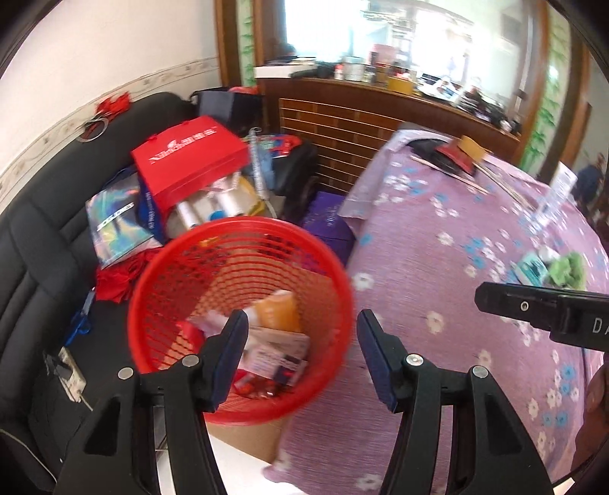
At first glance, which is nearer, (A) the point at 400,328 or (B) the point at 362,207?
(A) the point at 400,328

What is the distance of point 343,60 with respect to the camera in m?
0.699

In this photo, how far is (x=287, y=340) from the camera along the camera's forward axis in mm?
262

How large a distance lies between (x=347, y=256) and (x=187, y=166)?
27.52 inches

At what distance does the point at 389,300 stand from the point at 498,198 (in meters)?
0.414

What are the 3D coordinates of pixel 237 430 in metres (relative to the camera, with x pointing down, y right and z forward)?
(0.250, -0.093, 0.251)

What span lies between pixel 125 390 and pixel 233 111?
41.55 inches

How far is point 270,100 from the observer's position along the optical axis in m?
0.970

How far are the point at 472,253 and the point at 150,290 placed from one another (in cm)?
40.3

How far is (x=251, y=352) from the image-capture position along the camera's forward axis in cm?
21.8

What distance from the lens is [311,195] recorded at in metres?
1.066

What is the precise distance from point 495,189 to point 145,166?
100.5cm

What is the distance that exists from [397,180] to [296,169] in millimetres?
597

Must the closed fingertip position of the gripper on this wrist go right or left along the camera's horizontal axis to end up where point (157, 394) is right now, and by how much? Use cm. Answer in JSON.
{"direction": "left", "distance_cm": 5.0}

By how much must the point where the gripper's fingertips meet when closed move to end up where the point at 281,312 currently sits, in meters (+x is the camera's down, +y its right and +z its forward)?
(0.040, -0.027, 0.159)

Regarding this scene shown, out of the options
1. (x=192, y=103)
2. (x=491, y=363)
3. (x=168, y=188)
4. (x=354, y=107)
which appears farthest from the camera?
(x=192, y=103)

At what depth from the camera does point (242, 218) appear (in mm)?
252

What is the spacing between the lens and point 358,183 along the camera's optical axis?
0.584m

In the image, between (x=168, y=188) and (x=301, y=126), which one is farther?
(x=301, y=126)

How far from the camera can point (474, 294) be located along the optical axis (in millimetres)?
227

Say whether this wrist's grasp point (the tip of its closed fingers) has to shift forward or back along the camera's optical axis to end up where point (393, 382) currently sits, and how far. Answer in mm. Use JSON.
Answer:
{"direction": "back", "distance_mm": 63}

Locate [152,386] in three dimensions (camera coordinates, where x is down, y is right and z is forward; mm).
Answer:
(47, -54, 61)

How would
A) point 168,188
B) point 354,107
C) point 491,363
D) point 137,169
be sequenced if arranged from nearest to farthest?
1. point 491,363
2. point 168,188
3. point 137,169
4. point 354,107

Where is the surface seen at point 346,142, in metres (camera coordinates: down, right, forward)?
(-0.482, 0.188, 0.930)

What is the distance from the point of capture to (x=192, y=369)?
6.8 centimetres

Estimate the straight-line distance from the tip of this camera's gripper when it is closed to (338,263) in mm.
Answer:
97

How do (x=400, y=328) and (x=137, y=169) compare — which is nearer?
(x=400, y=328)
